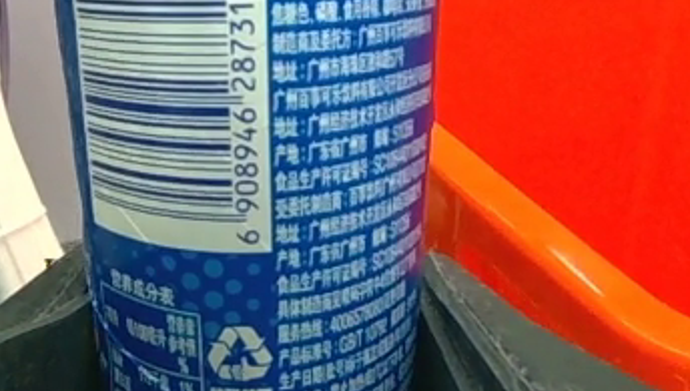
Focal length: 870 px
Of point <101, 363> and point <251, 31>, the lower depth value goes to point <251, 31>.
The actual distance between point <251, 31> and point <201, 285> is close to 3.0 cm.
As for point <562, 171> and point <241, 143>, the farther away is point <562, 171>.
